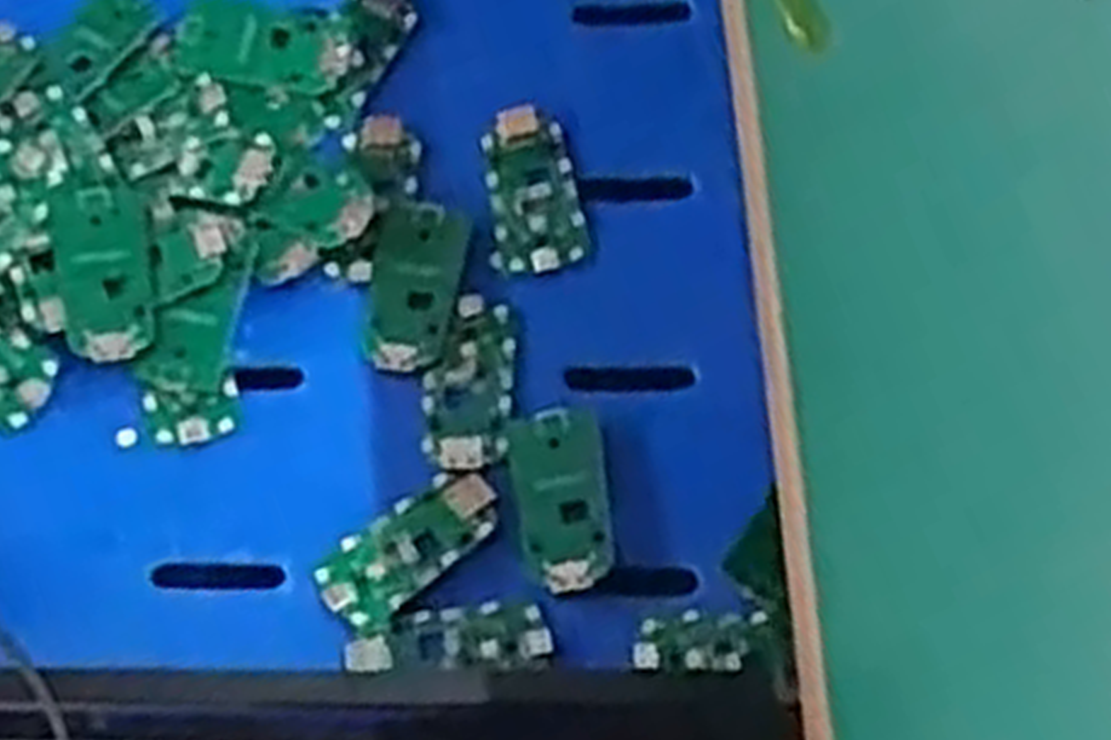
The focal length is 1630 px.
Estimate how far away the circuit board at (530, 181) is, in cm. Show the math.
Edge pixels: (524, 104), (545, 278)
Actual size ≈ 6.2 cm
Apparent size = √((545 - 524)² + (278 - 104)²) = 175 px
Depth = focal length · actual size / apparent size = 1630 · 6.2 / 175 = 57.7 cm
